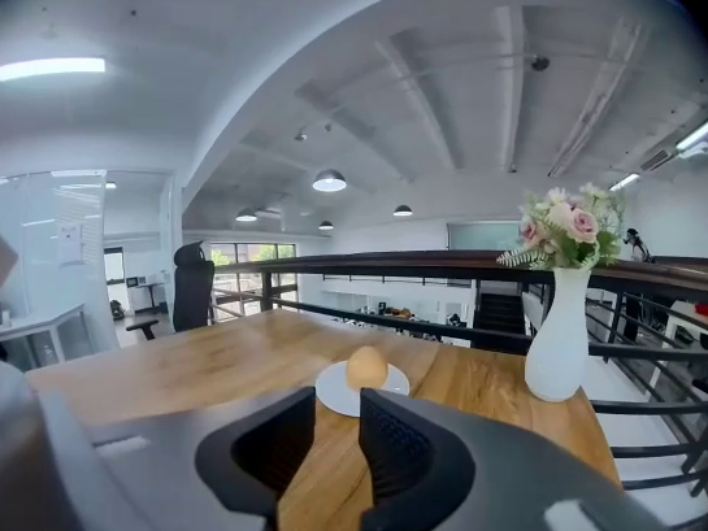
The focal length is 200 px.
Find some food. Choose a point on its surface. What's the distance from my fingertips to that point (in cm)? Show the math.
Where the fingertips would meet: at (325, 385), depth ≈ 10.7 cm
Food: at (365, 366), depth ≈ 28.2 cm
Forward = object depth − fingertip depth = 28.2 − 10.7 = 17.5 cm
Right of the fingertips ≈ 4.9 cm
Down from the fingertips ≈ 5.6 cm
Straight-line distance = √(forward² + right² + down²) = √(17.5² + 4.9² + 5.6²) = 19.0 cm
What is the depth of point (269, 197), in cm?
566.2
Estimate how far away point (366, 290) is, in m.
6.921
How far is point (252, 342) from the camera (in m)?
0.524
